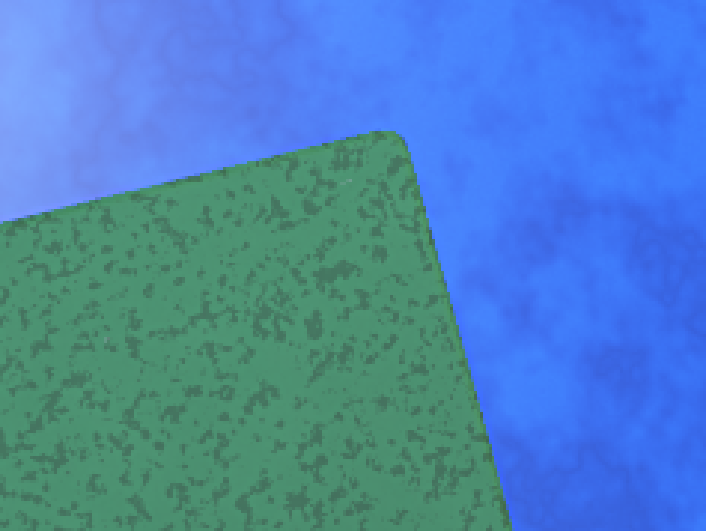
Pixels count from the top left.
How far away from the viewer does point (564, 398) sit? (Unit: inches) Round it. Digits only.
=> 9
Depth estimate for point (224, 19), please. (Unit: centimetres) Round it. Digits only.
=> 22
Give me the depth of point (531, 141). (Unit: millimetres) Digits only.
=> 231
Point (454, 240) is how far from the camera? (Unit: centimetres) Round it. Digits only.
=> 23
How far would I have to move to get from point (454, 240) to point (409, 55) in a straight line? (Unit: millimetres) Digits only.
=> 31
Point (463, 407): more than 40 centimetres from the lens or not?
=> No
